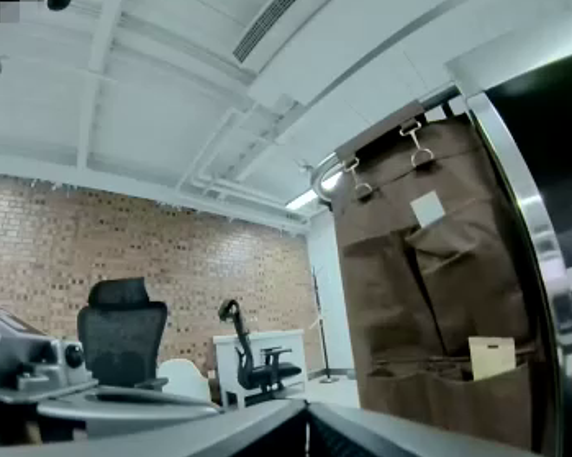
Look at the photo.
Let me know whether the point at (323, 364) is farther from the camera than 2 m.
Yes.
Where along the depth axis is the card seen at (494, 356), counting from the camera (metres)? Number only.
0.19
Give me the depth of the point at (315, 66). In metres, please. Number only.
1.70
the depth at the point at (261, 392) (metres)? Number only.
2.05
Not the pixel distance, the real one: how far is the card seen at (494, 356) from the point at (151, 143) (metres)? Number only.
2.77
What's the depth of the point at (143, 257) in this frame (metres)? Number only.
2.50
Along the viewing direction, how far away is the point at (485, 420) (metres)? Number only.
0.17
